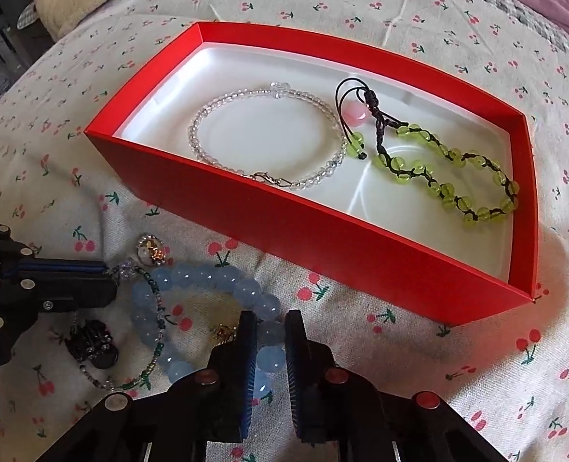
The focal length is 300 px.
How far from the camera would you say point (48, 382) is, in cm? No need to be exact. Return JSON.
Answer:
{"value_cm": 10}
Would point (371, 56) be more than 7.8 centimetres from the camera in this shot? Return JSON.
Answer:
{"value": true}
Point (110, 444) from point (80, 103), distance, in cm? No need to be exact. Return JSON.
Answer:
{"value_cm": 25}
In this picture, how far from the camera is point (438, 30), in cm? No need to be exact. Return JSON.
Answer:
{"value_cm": 22}
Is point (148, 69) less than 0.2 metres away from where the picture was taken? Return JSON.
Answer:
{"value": true}
